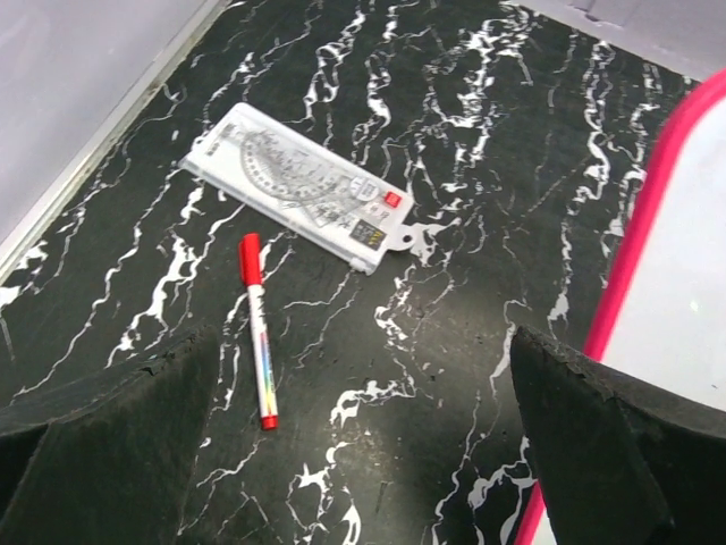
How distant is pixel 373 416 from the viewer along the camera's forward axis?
337mm

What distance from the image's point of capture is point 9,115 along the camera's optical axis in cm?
34.9

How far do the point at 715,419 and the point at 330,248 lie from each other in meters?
0.321

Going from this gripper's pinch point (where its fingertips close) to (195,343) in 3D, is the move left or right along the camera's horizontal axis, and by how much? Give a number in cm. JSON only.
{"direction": "left", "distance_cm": 4.4}

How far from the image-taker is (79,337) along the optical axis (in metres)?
0.327

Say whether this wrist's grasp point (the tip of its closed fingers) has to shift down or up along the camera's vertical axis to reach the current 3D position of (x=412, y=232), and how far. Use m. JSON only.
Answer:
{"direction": "up", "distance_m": 0.052}

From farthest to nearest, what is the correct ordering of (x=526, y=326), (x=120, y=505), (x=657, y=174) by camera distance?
(x=526, y=326) > (x=657, y=174) > (x=120, y=505)

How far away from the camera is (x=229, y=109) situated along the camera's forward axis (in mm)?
426

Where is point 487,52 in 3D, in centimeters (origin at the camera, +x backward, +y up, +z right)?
(-51.3, 23.1, 13.1)

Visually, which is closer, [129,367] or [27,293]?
[129,367]

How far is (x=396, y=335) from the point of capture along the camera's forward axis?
36.5 centimetres

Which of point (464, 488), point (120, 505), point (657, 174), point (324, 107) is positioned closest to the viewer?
point (120, 505)

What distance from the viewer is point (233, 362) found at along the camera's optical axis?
0.337m

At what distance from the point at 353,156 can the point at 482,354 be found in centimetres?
19.9

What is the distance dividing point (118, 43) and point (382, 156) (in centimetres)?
24.3

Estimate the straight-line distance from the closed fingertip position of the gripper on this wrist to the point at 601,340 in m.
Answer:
0.087

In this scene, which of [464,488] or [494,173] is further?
[494,173]

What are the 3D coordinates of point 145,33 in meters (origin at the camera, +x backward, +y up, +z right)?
(-0.443, 0.215, -0.195)

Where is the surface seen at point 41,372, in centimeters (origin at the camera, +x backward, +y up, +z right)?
(-31.4, -6.4, -20.6)

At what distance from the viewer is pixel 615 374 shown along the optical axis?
100 millimetres

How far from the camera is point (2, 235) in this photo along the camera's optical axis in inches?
13.74

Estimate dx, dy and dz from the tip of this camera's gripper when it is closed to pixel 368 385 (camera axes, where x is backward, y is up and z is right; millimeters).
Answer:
(-197, -60, 4)

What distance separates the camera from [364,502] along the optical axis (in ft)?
1.028

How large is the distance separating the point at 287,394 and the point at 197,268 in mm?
114

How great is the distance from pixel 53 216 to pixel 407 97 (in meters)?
0.315

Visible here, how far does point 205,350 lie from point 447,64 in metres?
0.445

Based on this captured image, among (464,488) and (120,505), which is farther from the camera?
(464,488)
